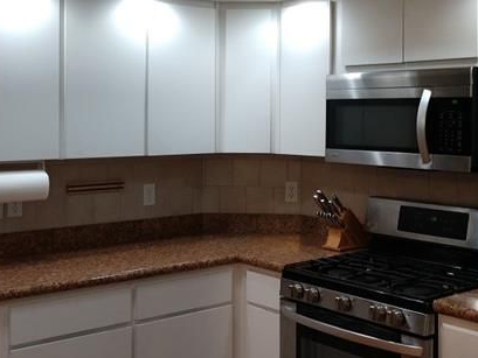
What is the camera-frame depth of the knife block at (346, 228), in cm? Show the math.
Edges: (325, 236), (367, 236)
Real size across the line of sight ≈ 19.6 cm
Size in pixels = 367 − 325 = 42 px
Focal length ≈ 710 px
Distance = focal length × real size ÷ size in pixels = 710 × 19.6 ÷ 42 = 331.3 cm
